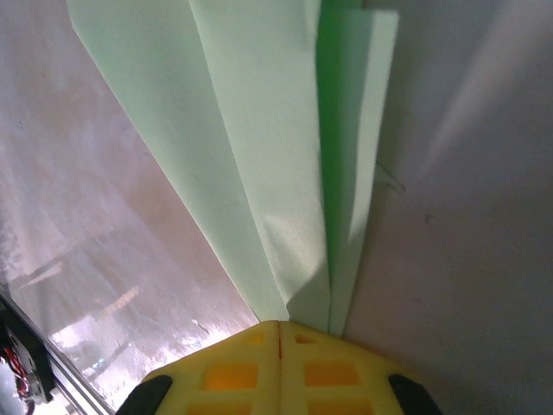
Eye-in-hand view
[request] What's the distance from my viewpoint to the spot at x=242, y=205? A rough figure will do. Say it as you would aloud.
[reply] Nine centimetres
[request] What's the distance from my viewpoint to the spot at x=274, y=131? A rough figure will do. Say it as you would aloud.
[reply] Eight centimetres
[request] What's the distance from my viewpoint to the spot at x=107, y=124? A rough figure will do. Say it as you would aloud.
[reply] Twelve centimetres
